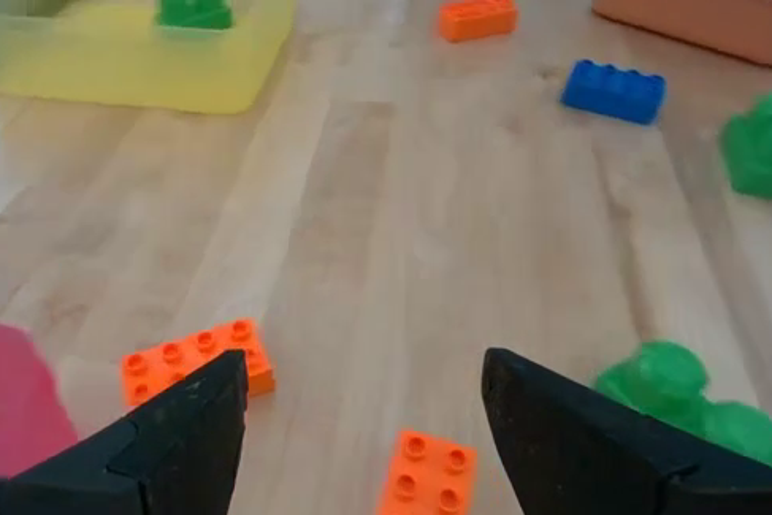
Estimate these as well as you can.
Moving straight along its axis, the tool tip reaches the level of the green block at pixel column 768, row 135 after 8.7 inches.
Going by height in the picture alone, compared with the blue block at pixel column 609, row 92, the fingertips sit lower.
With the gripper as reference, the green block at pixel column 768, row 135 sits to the right.
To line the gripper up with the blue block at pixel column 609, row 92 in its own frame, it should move 7.7 inches right and 2.5 inches up.
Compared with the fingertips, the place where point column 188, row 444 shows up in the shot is lower.
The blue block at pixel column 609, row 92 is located 14.0 inches from the end effector's fingertips.
